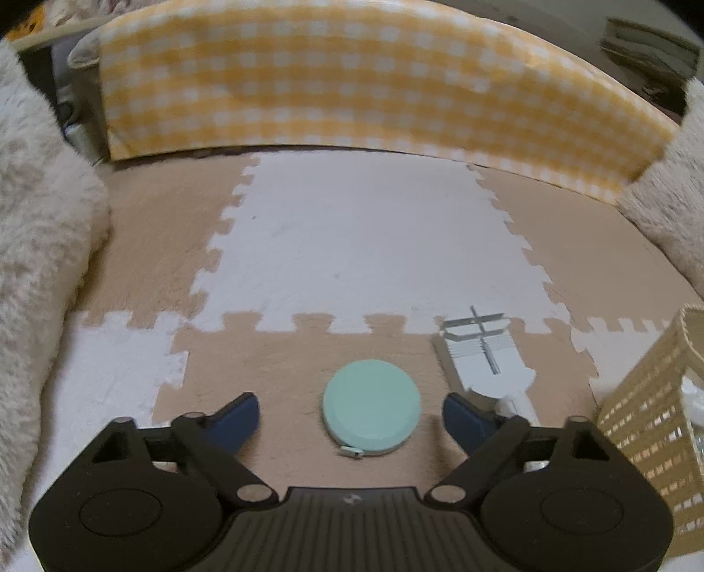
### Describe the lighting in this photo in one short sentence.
The lighting is soft and rather dim, without harsh shadows.

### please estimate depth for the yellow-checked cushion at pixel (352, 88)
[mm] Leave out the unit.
319

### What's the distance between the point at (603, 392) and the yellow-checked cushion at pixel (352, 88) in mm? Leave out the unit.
400

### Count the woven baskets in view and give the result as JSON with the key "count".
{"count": 1}

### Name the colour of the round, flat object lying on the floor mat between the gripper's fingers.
Mint green

